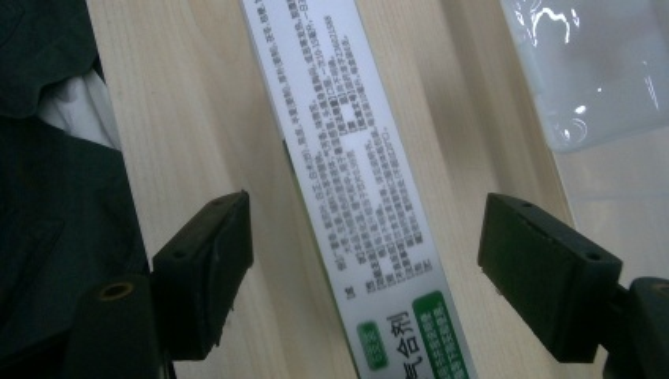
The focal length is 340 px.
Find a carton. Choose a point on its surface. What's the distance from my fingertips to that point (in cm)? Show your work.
Where the fingertips would meet: pixel (361, 209), depth: about 11.2 cm
Carton: pixel (355, 182), depth: about 7.9 cm
Forward = object depth - fingertip depth = 7.9 - 11.2 = -3.3 cm
Right of the fingertips: about -0.4 cm
Down from the fingertips: about -0.8 cm
Total distance = sqrt(forward^2 + right^2 + down^2) = sqrt((-3.3)^2 + (-0.4)^2 + (-0.8)^2) = 3.4 cm
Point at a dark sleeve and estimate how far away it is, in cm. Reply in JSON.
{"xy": [56, 182], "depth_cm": 22.8}
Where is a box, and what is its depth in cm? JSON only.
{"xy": [598, 71], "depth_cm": 11.5}
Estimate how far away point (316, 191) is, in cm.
7.9
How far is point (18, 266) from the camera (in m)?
0.219
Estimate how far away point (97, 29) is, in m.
0.168
